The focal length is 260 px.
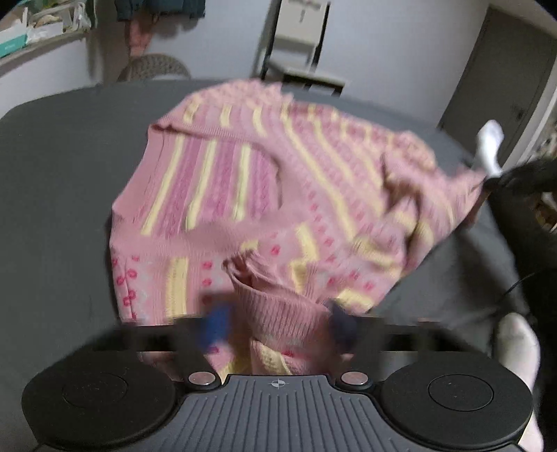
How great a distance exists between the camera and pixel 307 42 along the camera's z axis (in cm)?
127.9

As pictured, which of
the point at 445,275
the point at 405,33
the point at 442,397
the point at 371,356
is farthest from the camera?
the point at 405,33

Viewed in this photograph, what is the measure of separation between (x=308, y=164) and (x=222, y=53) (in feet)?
4.88

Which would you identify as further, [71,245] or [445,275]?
[445,275]

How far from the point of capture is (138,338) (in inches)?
3.09

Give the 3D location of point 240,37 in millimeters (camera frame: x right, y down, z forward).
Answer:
(-220, -1245, 1225)

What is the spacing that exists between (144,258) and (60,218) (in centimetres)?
10.5

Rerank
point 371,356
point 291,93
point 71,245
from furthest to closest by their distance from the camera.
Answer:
point 291,93 > point 71,245 > point 371,356

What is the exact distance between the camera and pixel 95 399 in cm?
4.1

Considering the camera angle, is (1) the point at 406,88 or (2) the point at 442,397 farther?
(1) the point at 406,88

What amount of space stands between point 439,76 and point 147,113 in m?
2.49

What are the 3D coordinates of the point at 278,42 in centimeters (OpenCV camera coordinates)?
(1.3, -122.6, 127.8)

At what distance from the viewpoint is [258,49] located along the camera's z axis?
131.9 cm

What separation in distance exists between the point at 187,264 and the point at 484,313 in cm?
32.7

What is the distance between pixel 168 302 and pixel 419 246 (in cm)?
21.9

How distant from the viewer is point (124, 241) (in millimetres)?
179

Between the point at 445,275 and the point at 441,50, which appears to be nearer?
the point at 445,275

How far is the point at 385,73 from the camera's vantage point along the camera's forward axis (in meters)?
1.59

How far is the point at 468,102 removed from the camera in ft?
5.93

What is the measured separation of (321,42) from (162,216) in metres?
1.69

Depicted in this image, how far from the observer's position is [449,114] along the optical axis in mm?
2067

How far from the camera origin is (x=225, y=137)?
1.029ft

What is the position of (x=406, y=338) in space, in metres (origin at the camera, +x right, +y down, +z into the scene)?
(0.045, 0.034, 0.078)
